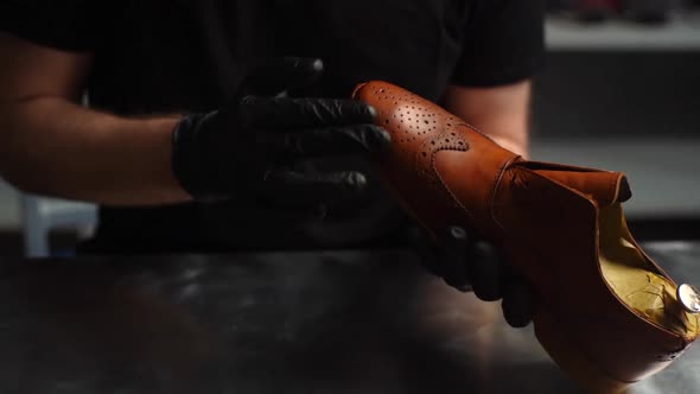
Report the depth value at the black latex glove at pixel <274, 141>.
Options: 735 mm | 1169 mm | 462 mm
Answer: 1169 mm
